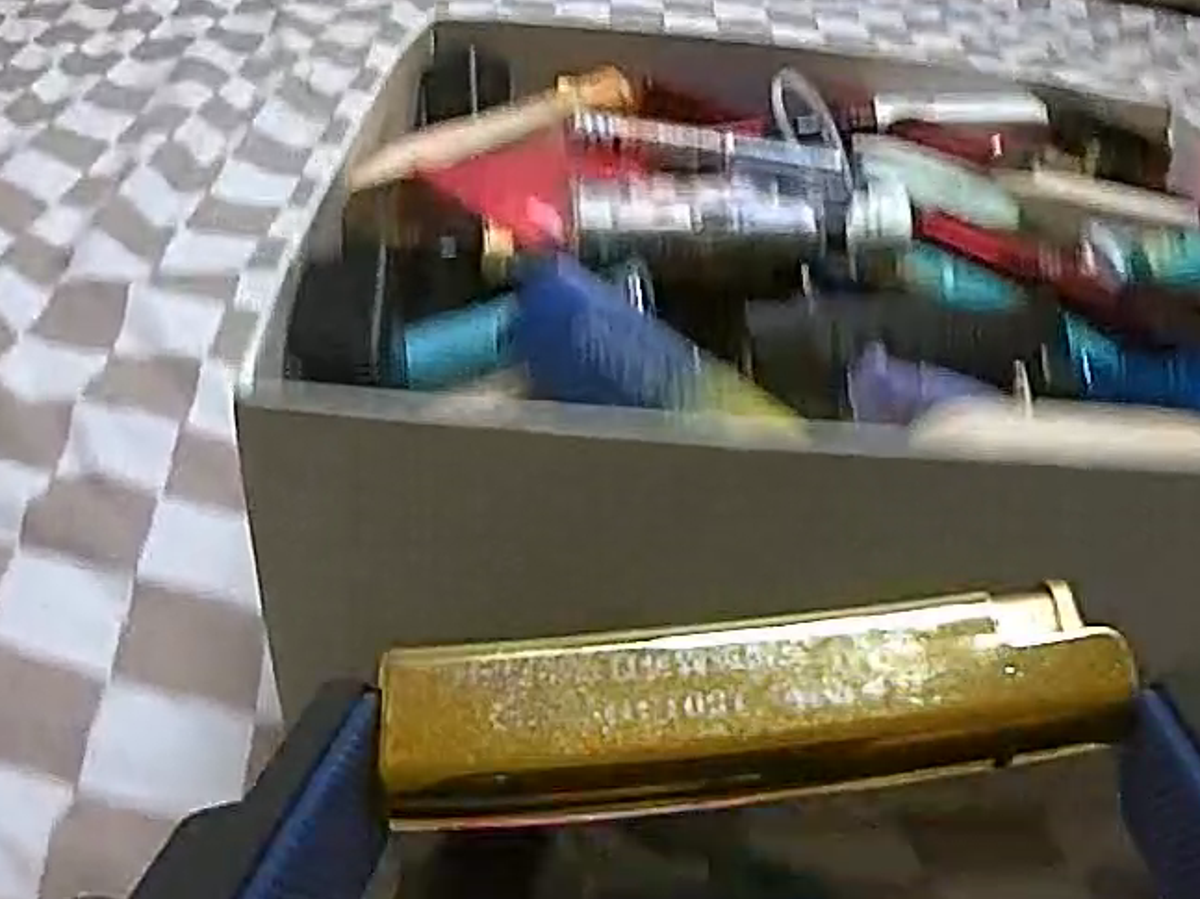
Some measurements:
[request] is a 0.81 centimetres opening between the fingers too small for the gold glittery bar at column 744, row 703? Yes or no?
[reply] Yes
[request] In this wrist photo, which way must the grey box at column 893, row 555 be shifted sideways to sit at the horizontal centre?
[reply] Left
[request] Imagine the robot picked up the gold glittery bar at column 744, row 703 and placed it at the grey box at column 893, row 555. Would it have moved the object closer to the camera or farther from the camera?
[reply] Farther
